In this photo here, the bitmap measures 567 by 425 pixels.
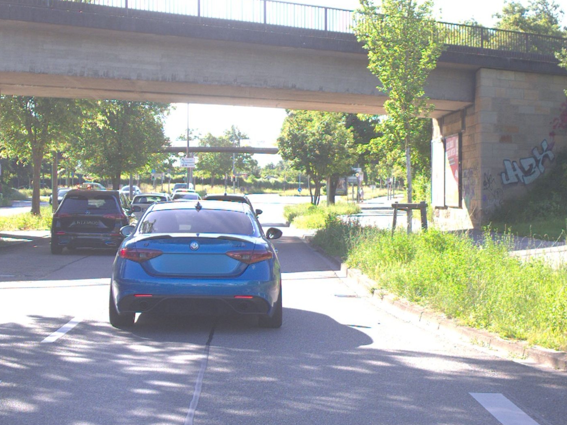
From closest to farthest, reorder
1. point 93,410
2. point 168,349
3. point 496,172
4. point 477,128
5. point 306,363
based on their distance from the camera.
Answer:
1. point 93,410
2. point 306,363
3. point 168,349
4. point 496,172
5. point 477,128

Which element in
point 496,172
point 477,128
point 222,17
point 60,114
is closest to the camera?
point 222,17

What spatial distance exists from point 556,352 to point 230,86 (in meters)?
29.3

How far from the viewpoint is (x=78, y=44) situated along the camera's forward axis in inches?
1447

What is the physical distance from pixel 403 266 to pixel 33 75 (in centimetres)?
1856

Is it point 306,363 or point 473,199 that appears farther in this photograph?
point 473,199

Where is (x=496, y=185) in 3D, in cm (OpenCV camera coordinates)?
(725, -91, 4743)

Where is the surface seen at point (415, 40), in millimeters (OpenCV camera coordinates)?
(2578, -3325, 27167)

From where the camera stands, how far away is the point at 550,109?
49.5 metres

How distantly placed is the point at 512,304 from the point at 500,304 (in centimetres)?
28

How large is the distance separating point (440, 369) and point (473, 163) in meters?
39.5

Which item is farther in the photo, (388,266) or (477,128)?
(477,128)

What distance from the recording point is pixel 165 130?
7699 centimetres

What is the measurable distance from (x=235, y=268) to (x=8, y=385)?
3.91m

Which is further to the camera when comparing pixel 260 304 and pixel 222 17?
pixel 222 17

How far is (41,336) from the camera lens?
14269mm

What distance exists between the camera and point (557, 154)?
163 ft

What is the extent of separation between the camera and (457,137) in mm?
55433

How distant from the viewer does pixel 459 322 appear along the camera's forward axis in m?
15.9

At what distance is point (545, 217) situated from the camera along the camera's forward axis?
44.9 meters

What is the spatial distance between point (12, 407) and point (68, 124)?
47.5 m

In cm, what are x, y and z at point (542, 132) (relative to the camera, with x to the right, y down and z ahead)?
(910, -281, 4914)

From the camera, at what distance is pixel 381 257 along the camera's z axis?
23783 millimetres
